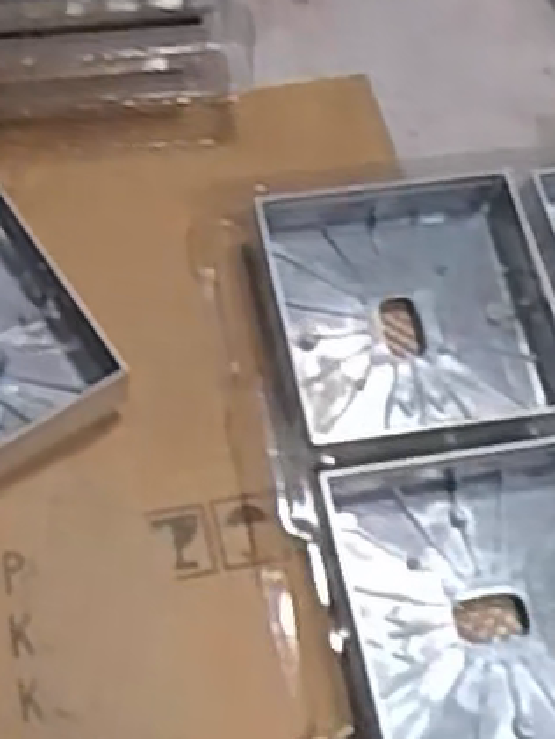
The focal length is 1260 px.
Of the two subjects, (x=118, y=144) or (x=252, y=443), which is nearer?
(x=252, y=443)

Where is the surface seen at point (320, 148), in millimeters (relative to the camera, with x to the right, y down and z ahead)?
(23, -118, 669)

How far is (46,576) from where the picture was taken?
578 mm

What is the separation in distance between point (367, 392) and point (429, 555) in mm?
84

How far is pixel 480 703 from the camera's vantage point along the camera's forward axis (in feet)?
1.866

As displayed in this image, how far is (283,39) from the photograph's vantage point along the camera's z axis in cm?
78.4

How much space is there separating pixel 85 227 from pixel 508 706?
31.8cm

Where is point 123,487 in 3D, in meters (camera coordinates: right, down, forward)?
(-0.073, 0.055, 0.599)

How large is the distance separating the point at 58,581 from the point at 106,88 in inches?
10.36

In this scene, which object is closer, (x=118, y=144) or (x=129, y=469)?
(x=129, y=469)

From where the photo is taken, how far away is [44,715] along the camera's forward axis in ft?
1.812

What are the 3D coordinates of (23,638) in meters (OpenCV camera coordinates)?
(-0.113, 0.119, 0.566)

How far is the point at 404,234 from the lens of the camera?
2.223ft

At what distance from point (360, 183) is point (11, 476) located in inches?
9.02

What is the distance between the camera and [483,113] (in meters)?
0.730

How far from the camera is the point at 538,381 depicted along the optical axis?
25.40 inches

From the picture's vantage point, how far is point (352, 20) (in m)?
0.778

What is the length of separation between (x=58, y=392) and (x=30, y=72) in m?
0.174

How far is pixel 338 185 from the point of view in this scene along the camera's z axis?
64.5 cm

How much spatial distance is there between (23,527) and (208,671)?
106 millimetres
